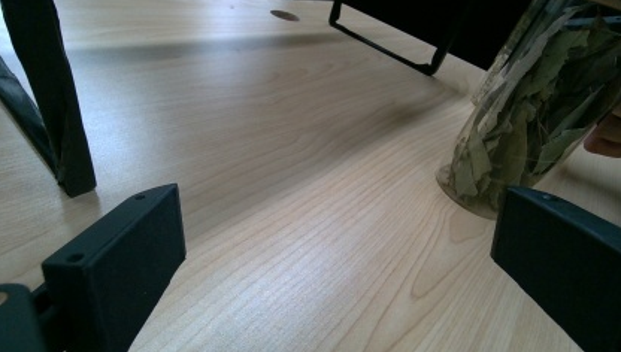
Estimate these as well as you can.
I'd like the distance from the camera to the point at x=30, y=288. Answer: 0.141 m.
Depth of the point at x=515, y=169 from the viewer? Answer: 0.243 m.
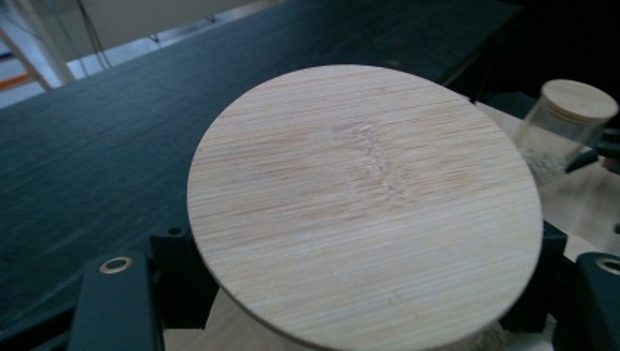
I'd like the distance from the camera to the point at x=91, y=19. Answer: 1.261 m.
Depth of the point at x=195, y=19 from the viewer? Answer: 1.563 m.
